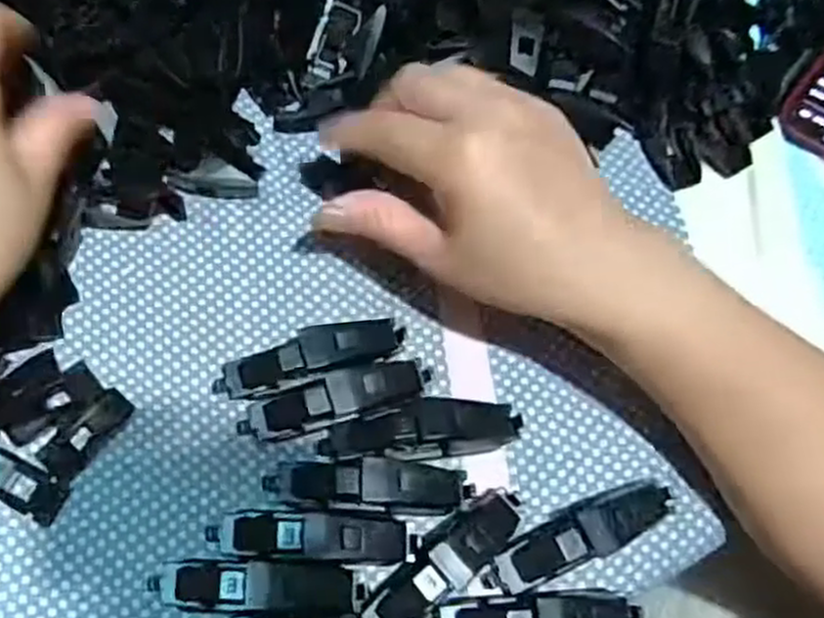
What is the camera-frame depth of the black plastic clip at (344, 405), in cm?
32.5
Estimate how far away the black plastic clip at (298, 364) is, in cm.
33.3
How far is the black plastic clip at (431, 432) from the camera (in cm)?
32.1
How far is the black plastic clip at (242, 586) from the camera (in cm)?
29.9
